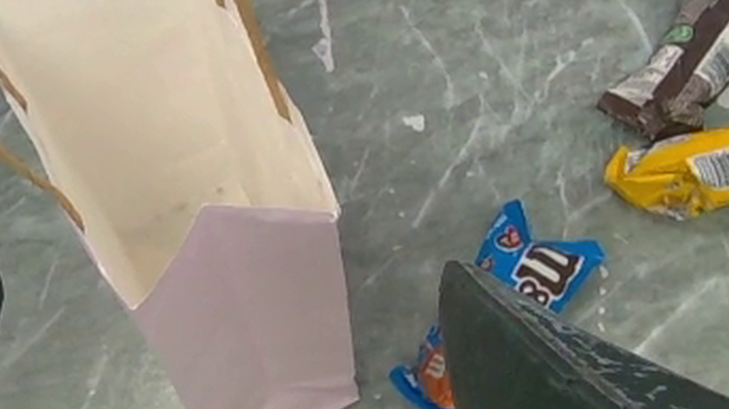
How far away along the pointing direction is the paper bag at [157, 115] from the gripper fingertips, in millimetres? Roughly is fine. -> 210
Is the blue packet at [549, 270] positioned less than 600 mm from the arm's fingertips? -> yep
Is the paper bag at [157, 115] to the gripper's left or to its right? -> left
